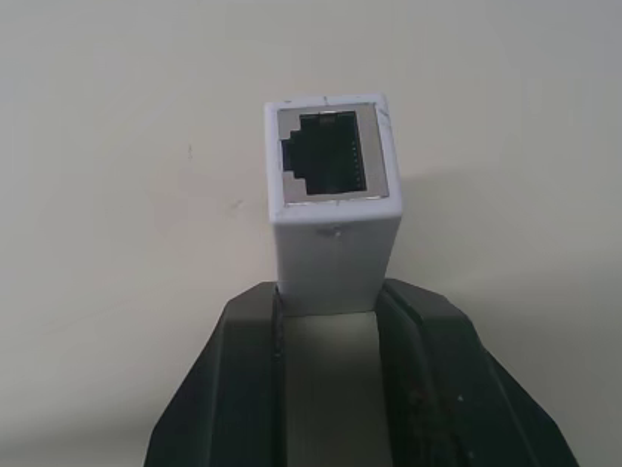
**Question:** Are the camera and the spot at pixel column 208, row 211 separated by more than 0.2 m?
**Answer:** no

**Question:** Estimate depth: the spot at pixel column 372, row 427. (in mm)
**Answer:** The camera is 91 mm from the spot at pixel column 372, row 427.

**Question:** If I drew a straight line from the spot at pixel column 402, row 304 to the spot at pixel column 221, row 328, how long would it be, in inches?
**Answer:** Approximately 1.0 in.

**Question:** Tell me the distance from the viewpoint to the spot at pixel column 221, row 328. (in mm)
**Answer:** Maybe 76 mm.

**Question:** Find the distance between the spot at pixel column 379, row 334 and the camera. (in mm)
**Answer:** About 94 mm.

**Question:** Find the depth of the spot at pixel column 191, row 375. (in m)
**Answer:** Approximately 0.070 m.

